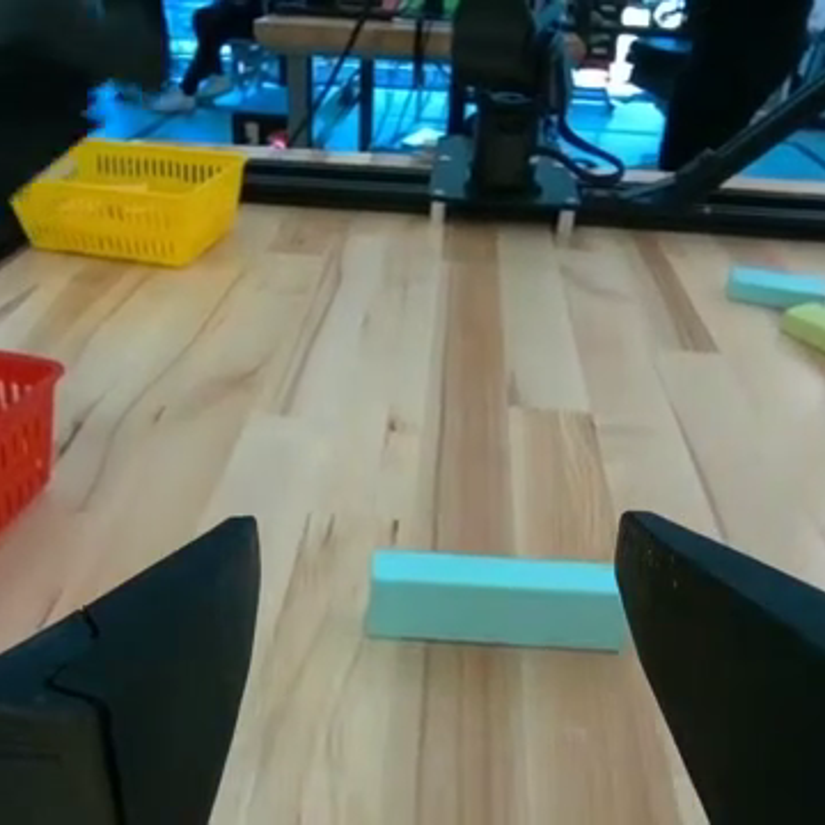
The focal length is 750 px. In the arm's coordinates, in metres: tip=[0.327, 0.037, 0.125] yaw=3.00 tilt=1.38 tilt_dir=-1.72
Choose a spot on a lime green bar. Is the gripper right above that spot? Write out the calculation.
Lime green bar: pixel (823, 328)
Spot straight below the gripper: below the image
Gap right in the image ≈ 0.270 m
Gap up in the image ≈ 0.335 m
Image right, in the arm's axes = (cos(yaw), sin(yaw)) = (cos(3.00), sin(3.00)) = (-0.990, 0.141)
Image up, in the arm's axes = (-sin(yaw), cos(yaw)) = (-0.141, -0.990)
Move = gap right · image right + gap up · image up = 0.270 · (-0.990, 0.141) + 0.335 · (-0.141, -0.990) = (-0.315, -0.294) m
New position = tip + move = (0.327, 0.037) + (-0.315, -0.294) = (0.012, -0.257) m
Distance to move = √((-0.315)² + (-0.294)²) = 0.431 m
Lined up (within 0.02 m)? 0.431 ≥ 0.02, so no
